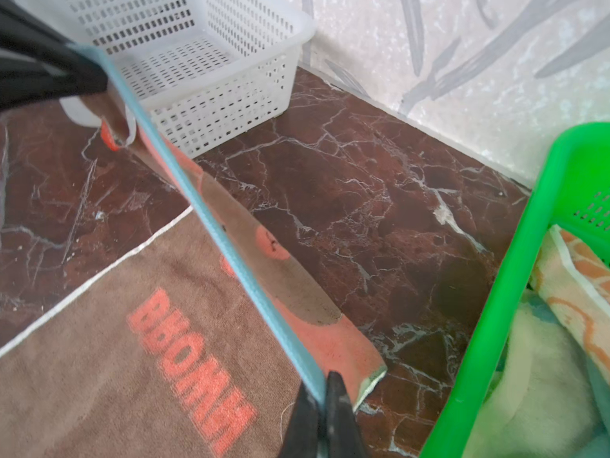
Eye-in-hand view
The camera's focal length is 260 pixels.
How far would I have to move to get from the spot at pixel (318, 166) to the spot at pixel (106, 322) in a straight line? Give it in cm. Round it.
Approx. 27 centimeters.
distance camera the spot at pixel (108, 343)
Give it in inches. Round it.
Approx. 10 inches.
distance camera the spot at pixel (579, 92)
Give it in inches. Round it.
Approx. 10 inches.
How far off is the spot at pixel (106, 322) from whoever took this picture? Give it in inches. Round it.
Approx. 10 inches.
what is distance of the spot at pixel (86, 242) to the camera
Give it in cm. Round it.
Approx. 30 centimeters.
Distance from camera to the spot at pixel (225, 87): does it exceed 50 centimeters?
No.
